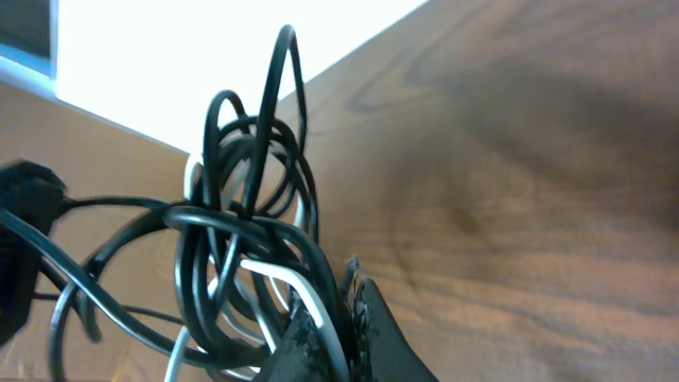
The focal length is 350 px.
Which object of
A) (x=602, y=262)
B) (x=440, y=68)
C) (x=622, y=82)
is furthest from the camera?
(x=440, y=68)

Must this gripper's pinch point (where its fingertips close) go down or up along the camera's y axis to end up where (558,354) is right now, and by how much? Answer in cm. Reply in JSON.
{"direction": "down", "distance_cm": 5.5}

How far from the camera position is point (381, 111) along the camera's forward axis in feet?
1.275

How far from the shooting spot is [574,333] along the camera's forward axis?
18.3cm

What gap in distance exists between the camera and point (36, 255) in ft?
0.531

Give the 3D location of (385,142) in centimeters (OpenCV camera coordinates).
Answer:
(5.2, -4.9, 36.2)

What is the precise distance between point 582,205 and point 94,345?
1.002 metres

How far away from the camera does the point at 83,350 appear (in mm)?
790

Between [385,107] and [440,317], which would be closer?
[440,317]

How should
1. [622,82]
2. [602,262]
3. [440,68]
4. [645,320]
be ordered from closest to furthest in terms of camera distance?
[645,320] → [602,262] → [622,82] → [440,68]

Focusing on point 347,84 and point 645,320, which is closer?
point 645,320

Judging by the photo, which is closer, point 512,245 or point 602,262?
point 602,262

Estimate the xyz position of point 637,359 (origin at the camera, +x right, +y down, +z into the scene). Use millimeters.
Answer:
(142, 80, 161)

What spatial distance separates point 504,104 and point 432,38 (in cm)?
13.9

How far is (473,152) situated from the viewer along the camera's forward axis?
10.80 inches

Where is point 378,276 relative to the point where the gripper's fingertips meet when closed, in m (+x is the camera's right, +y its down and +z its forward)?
(0.037, 0.042, 0.209)

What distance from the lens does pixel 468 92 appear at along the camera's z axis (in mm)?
301

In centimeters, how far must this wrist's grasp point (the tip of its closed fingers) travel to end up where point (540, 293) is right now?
16.4

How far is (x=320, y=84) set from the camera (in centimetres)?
53.4

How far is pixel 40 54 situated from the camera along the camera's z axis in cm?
80.1

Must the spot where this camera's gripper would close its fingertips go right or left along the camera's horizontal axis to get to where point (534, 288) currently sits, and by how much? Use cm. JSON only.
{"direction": "right", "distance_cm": 11.9}

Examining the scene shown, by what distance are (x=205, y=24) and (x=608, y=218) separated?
0.533 m

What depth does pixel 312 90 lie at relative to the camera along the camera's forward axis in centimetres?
55.1

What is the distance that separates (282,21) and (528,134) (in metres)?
0.364

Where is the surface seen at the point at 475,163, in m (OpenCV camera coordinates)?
(0.109, -0.020, 0.269)

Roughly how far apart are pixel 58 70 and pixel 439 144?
0.819 meters

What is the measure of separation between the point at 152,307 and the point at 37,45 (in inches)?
25.78
